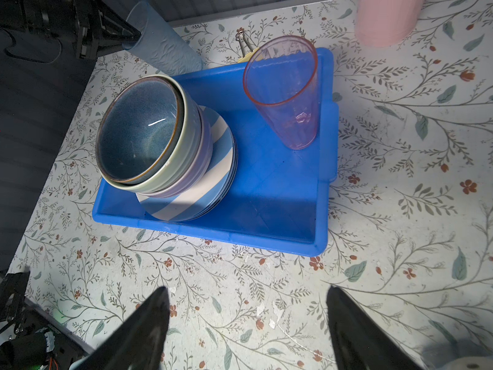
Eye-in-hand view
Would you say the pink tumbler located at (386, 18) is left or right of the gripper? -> right
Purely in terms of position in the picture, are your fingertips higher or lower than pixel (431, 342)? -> Higher
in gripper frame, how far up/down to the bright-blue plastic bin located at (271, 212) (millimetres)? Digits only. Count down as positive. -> 104
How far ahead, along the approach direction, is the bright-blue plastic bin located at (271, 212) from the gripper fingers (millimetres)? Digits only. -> 211
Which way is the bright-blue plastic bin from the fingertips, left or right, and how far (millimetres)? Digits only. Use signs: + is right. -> 38
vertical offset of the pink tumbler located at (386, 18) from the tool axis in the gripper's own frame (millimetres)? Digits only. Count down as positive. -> -148
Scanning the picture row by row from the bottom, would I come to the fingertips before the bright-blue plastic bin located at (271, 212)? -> Yes
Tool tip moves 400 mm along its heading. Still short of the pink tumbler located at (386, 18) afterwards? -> No
